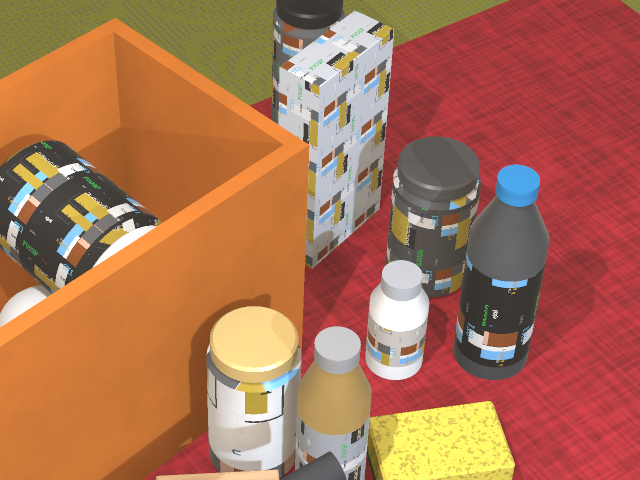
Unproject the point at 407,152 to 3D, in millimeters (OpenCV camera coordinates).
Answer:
(68, -68, 1199)

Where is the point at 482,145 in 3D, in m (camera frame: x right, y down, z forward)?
(0.146, -0.085, 1.395)

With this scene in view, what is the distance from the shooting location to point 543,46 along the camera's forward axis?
150.4cm

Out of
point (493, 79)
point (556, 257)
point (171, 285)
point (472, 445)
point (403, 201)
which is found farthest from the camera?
point (493, 79)

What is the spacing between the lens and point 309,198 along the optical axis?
1.224 metres

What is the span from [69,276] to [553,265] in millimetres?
436

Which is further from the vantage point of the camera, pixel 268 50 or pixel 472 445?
pixel 268 50

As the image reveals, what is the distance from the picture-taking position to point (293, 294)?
3.746 feet

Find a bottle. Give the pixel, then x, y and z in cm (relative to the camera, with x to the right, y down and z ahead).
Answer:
(502, 279), at (13.2, 2.9, 111.9)

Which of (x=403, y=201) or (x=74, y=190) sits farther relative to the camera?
(x=403, y=201)

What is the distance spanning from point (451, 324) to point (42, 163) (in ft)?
1.173

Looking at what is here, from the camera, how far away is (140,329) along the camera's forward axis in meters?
1.014

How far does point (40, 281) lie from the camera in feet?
3.538

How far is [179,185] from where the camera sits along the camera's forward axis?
1.178 metres

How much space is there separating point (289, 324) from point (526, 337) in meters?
0.214

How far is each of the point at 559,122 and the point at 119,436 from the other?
1.843 ft

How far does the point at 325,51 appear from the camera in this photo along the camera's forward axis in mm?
1172

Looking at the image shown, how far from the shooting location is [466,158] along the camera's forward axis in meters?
1.196
